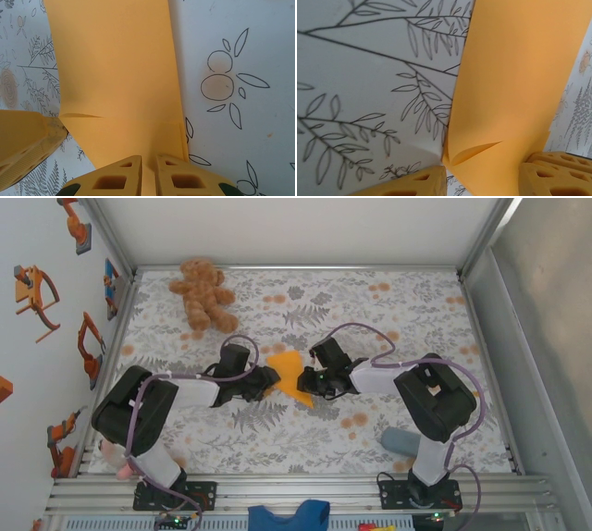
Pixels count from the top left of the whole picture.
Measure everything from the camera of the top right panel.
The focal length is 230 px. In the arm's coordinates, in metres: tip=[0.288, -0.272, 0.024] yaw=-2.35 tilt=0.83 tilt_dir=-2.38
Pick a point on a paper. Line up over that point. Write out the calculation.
Paper: pixel (526, 66)
Where the gripper would land: (459, 159)
Error right in the picture ~ 0.045 m
Error up in the picture ~ 0.031 m
Picture right, in the arm's axes = (cos(yaw), sin(yaw)) = (cos(-2.35), sin(-2.35)) = (-0.703, -0.711)
Picture up, in the arm's axes = (-sin(yaw), cos(yaw)) = (0.711, -0.703)
Move = error right * picture right + error up * picture up = 0.045 * (-0.703, -0.711) + 0.031 * (0.711, -0.703) = (-0.010, -0.054) m
Goal = tip + move = (0.288, -0.272) + (-0.010, -0.054) = (0.278, -0.326) m
Length of the move = sqrt((-0.010)**2 + (-0.054)**2) = 0.055 m
Lined up already (within 0.02 m)? 0.055 >= 0.02, so no
